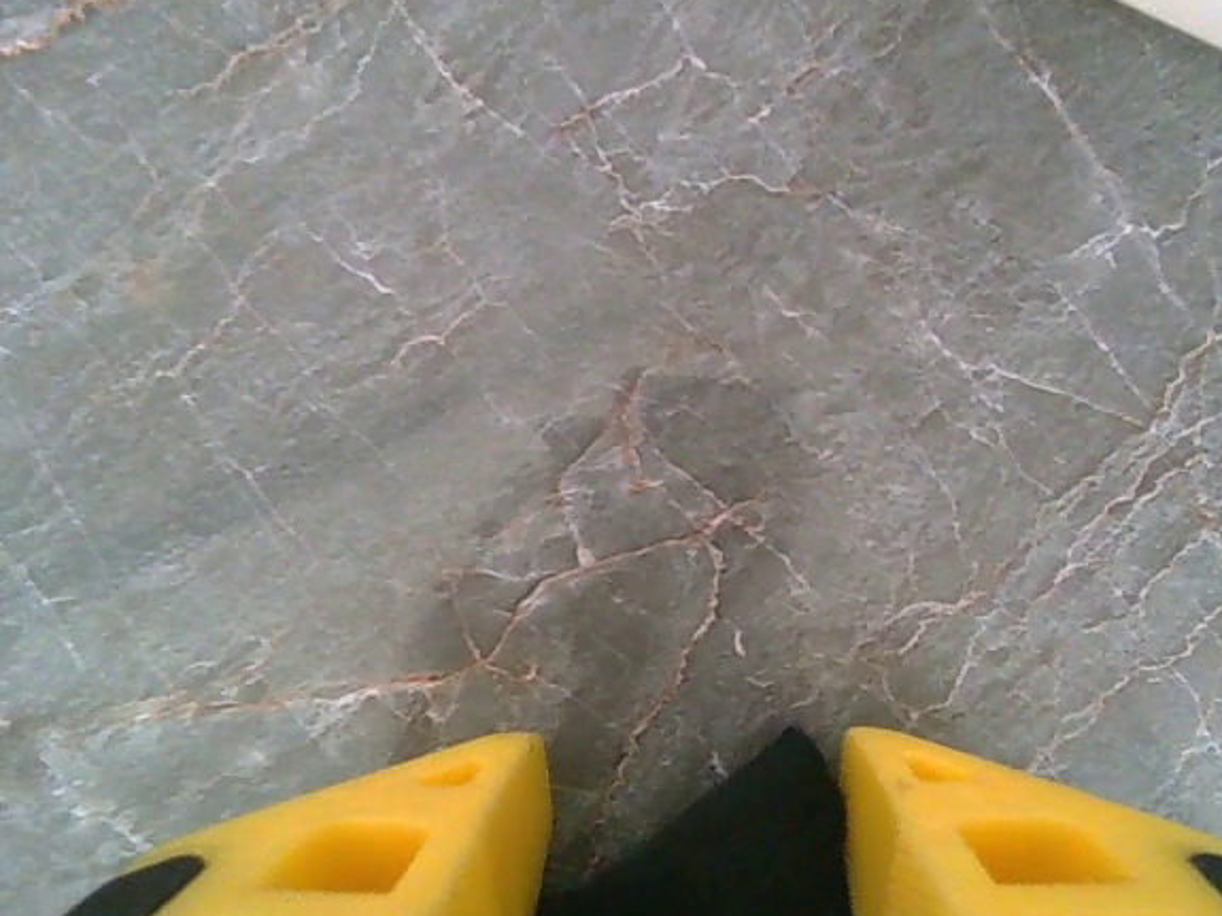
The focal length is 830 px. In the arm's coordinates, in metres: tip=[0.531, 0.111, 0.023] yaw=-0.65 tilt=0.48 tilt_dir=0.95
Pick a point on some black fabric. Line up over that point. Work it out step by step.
Black fabric: at (738, 887)
Where the gripper would land: (692, 763)
Offset right in the image ~ 0.005 m
Offset up in the image ~ -0.013 m
Image right, in the arm's axes = (cos(yaw), sin(yaw)) = (cos(-0.65), sin(-0.65)) = (0.796, -0.605)
Image up, in the arm's axes = (-sin(yaw), cos(yaw)) = (0.605, 0.796)
Move = offset right * image right + offset up * image up = 0.005 * (0.796, -0.605) + (-0.013) * (0.605, 0.796) = (-0.004, -0.013) m
New position = tip + move = (0.531, 0.111) + (-0.004, -0.013) = (0.527, 0.098) m
Length of the move = sqrt((-0.004)**2 + (-0.013)**2) = 0.014 m
Lined up already (within 0.02 m)? 0.014 < 0.02, so yes
